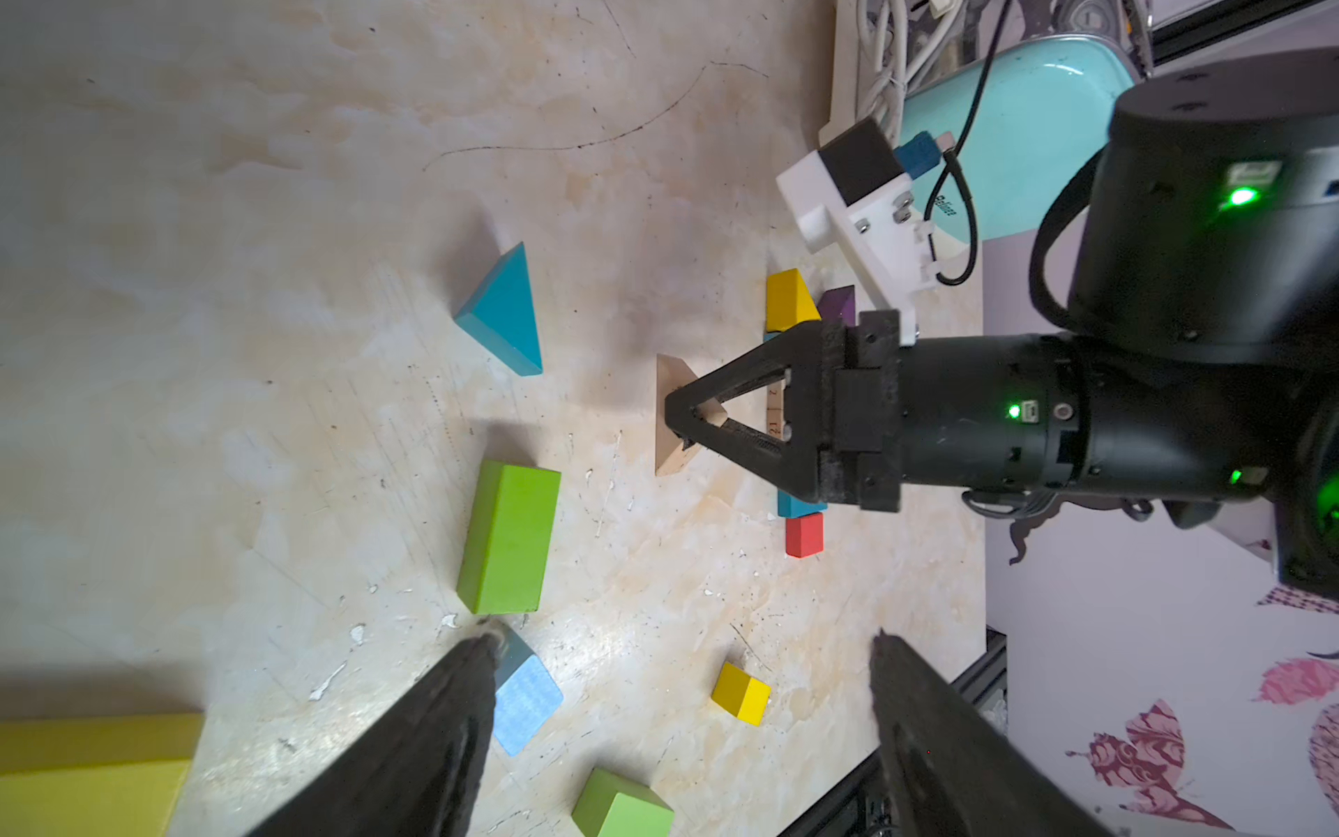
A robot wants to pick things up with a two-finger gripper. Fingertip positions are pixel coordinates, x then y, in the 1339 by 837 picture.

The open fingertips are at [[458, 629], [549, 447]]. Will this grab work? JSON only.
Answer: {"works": true}

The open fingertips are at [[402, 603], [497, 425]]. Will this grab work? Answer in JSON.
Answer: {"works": false, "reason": "slips"}

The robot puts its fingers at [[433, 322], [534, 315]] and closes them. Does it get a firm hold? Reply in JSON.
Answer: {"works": true}

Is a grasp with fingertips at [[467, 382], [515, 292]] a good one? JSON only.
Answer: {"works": false, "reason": "finger_hits_object"}

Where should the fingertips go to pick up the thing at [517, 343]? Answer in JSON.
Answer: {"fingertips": [[434, 274], [554, 337]]}

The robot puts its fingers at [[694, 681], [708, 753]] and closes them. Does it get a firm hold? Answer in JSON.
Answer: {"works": false, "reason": "misses"}

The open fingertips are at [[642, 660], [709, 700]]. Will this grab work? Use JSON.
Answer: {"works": false, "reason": "misses"}

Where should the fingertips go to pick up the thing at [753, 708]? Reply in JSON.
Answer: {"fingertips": [[727, 654], [738, 723]]}

